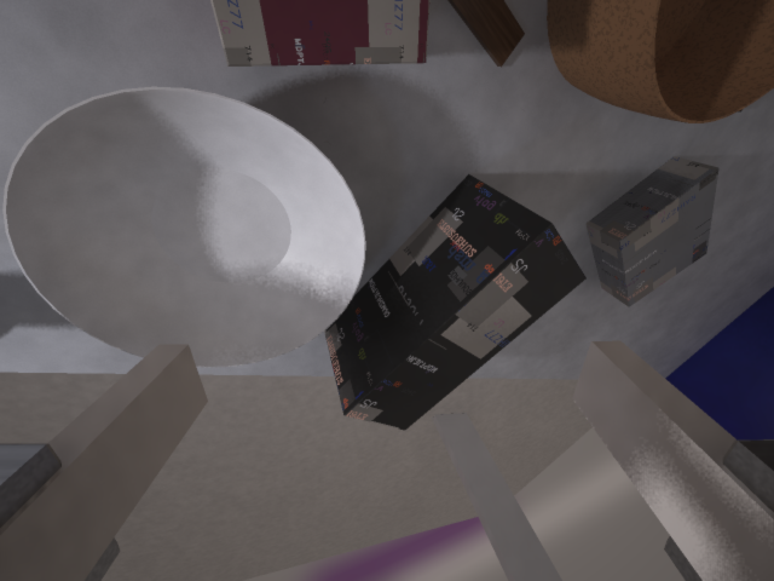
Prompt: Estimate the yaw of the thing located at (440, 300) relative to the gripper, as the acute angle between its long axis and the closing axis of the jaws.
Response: 44°

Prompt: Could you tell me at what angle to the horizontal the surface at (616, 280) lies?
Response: 90°

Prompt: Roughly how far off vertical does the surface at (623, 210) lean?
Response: 0°

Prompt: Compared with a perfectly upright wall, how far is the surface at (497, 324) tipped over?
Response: 90°

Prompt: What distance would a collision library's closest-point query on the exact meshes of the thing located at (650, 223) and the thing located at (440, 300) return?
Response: 124mm

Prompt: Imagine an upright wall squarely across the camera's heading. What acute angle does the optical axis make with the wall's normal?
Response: 49°

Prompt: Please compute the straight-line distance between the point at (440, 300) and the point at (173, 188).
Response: 220mm

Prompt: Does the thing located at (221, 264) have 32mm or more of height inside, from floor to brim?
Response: Yep

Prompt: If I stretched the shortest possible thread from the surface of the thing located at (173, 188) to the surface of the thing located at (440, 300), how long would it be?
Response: 36mm

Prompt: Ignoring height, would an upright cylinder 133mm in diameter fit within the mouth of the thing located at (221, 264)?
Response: Yep

